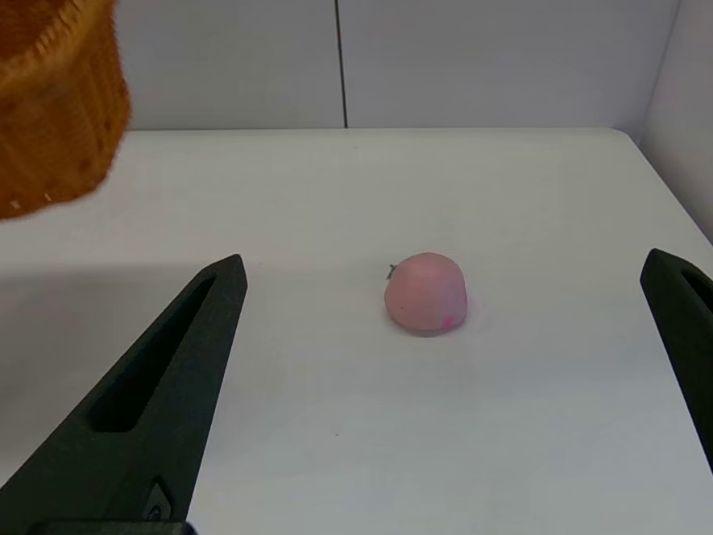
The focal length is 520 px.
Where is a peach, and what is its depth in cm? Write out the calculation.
Position in the image: (426, 292)
Edges: (384, 302), (466, 287)
Apparent size = √((466 - 384)² + (302 - 287)²) = 83 px
True size ≈ 6.3 cm
Distance from the camera = focal length × true size / apparent size = 520 × 6.3 / 83 = 39.5 cm
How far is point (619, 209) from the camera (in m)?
0.550
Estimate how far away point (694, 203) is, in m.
0.584
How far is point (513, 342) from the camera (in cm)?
39.8
